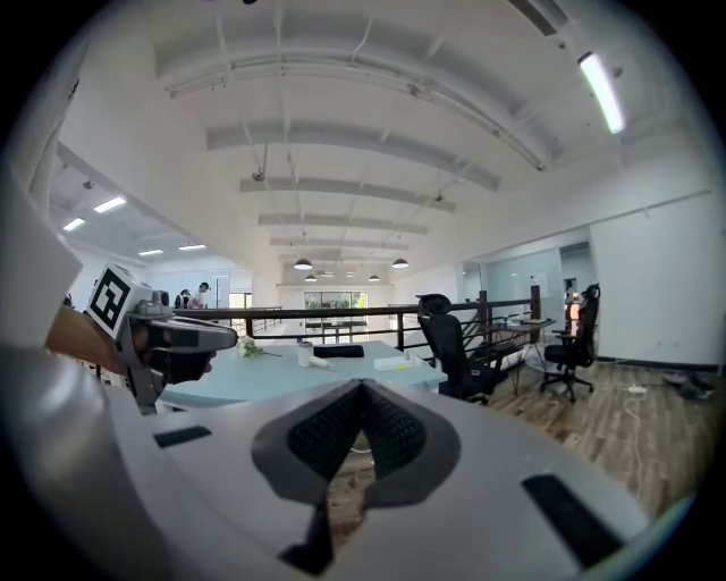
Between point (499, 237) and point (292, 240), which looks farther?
point (292, 240)

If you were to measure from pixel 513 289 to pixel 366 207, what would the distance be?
489.0cm

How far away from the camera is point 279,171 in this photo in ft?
9.455

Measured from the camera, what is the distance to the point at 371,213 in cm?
485.7

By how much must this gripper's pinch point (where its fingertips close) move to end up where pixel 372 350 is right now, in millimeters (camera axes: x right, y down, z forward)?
(53, 322, 998)

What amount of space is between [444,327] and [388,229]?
487.6cm

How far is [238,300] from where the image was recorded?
17.089 feet

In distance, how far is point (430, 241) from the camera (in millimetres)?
5668

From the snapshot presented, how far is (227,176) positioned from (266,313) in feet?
11.732

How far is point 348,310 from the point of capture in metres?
1.548

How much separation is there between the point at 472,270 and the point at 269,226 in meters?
6.721

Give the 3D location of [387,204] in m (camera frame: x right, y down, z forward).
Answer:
(0.596, -2.450, 4.380)

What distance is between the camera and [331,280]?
21.481 ft

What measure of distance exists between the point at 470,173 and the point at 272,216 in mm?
5222

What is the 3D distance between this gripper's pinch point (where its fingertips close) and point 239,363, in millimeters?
956

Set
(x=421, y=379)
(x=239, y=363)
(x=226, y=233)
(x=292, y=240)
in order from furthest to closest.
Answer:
1. (x=292, y=240)
2. (x=226, y=233)
3. (x=239, y=363)
4. (x=421, y=379)

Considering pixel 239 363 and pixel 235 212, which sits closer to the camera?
pixel 239 363

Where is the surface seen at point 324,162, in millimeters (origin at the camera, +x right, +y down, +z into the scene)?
(-801, -2575, 2836)

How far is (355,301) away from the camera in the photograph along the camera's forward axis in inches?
255.59

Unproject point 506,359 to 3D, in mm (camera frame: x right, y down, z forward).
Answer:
(2173, 1012, 2108)

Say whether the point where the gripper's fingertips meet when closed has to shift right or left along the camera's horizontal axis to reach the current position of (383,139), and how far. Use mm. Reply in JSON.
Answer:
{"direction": "right", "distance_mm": 299}

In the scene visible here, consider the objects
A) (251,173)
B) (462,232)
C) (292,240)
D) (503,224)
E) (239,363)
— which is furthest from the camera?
(292,240)

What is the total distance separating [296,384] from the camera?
0.588 m

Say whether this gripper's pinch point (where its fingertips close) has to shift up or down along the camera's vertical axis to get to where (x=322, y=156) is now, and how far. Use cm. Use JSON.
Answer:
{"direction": "up", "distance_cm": 262.9}

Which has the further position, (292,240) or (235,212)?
(292,240)

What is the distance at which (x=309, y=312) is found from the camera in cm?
145.7

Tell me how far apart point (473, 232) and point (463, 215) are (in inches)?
26.04
